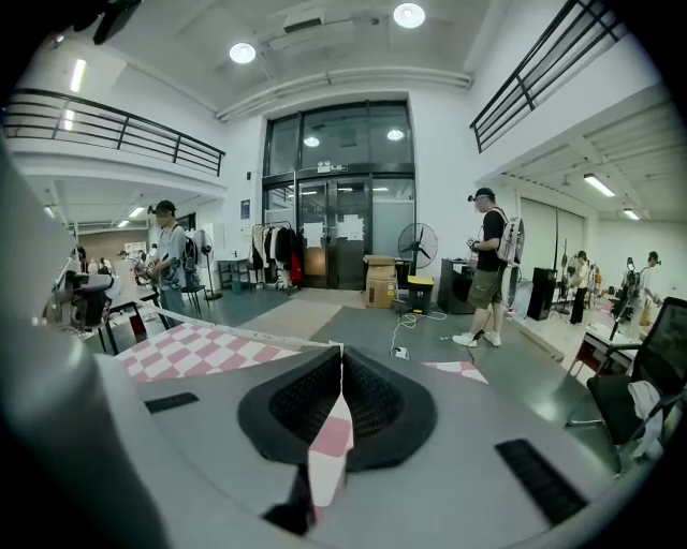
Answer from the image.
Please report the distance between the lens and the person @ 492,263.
1.26 meters.
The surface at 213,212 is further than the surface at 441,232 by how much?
0.96 meters.
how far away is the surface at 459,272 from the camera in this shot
1.96 meters.
